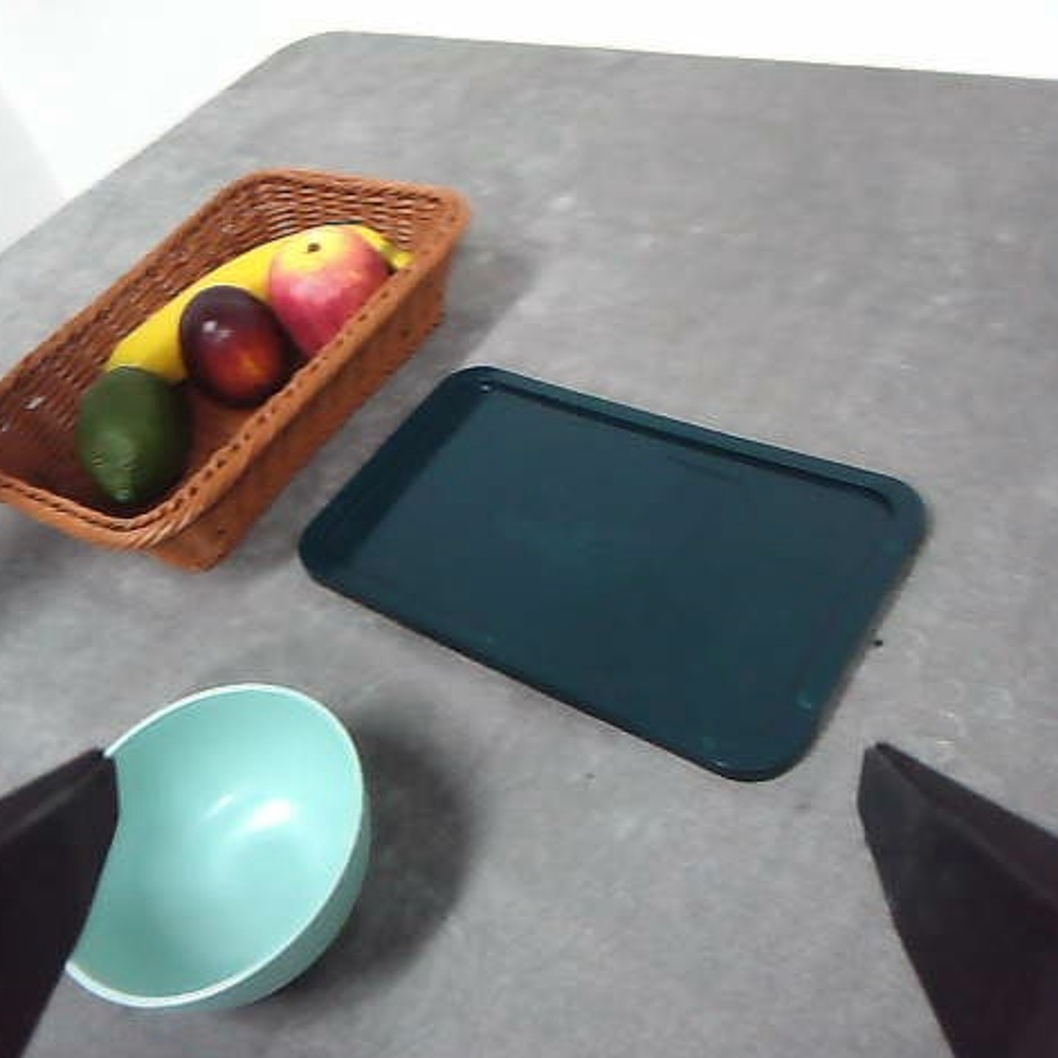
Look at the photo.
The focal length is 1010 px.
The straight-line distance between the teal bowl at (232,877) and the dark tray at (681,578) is 22.5cm.
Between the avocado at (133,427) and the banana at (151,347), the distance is 8.2cm.
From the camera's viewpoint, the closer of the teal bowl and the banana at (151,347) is the teal bowl.
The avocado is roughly 5.7cm across.
